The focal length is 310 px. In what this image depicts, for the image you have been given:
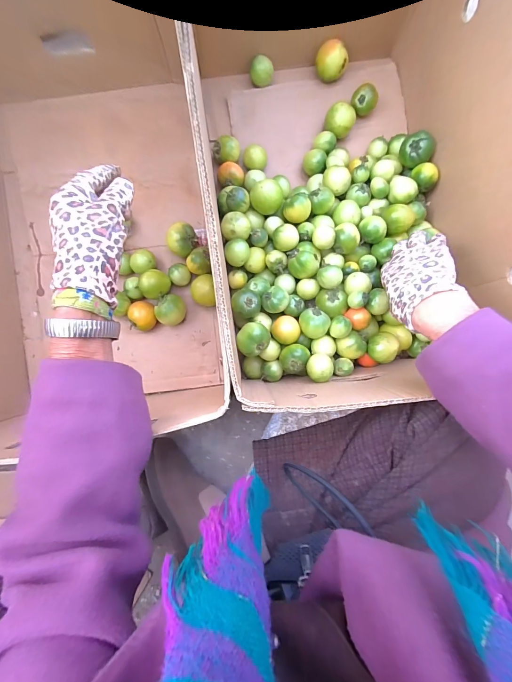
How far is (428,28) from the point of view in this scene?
1.479 ft

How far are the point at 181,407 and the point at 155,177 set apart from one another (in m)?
0.381

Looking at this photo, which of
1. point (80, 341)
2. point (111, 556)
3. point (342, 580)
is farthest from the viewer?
point (80, 341)

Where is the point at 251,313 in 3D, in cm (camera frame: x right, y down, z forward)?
(-0.7, -3.8, 43.5)

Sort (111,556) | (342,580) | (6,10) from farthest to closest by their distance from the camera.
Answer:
1. (6,10)
2. (111,556)
3. (342,580)

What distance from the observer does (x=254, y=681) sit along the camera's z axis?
11.1cm

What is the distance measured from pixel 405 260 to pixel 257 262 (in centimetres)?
19.9

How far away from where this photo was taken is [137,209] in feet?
1.658

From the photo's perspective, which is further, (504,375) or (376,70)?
(376,70)

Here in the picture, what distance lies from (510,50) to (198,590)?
565mm

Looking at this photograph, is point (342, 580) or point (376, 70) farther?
point (376, 70)

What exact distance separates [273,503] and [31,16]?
805 mm

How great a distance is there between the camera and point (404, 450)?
14.04 inches

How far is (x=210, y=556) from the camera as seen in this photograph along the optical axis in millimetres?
164

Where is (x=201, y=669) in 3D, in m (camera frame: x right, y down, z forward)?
(-0.019, 0.117, 0.111)

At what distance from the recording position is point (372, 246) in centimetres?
48.5

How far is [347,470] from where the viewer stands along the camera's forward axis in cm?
37.9

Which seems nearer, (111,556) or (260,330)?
(111,556)

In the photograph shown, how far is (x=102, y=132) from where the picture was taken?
1.633 feet

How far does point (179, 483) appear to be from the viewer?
0.442 metres

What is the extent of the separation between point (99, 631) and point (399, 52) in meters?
0.804

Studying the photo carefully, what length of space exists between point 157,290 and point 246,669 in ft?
1.412

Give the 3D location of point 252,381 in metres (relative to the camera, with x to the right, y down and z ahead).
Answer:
(-0.005, 0.059, 0.450)
